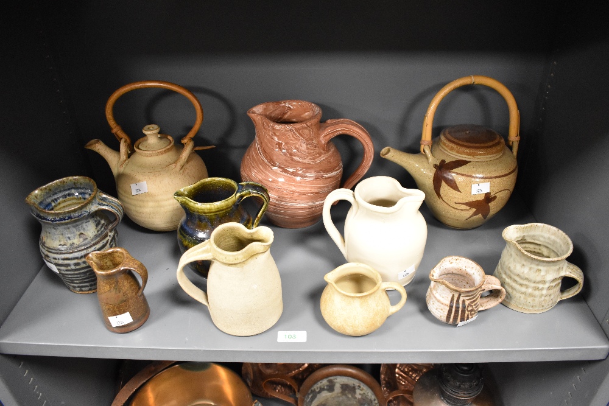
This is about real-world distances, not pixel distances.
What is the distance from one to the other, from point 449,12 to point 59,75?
1.00 metres

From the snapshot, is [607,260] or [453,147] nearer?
[607,260]

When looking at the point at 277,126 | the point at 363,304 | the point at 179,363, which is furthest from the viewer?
the point at 179,363

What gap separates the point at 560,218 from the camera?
3.30 feet

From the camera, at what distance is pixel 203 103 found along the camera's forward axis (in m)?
1.18

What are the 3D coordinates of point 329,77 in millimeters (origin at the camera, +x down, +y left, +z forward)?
(-328, -66, 1133)

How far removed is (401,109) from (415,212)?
386mm

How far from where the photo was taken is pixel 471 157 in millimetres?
992

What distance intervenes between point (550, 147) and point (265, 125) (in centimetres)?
69

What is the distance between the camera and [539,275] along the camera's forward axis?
852 millimetres

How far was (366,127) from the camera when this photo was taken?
1208 mm

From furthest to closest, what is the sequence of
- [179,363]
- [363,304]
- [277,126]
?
[179,363] → [277,126] → [363,304]

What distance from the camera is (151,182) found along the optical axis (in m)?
1.04

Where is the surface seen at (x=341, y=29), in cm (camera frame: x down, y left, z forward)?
(-43, -9, 107)

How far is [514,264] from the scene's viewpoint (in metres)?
0.88

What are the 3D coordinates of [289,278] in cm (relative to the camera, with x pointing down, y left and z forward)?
(18, 3, 101)

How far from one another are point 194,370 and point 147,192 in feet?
1.72

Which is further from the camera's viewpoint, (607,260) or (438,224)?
(438,224)

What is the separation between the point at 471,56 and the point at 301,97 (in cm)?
44

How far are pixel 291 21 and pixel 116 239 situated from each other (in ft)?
2.18

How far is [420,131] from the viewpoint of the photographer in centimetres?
121

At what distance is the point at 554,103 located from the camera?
3.43ft

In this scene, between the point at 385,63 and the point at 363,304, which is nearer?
the point at 363,304
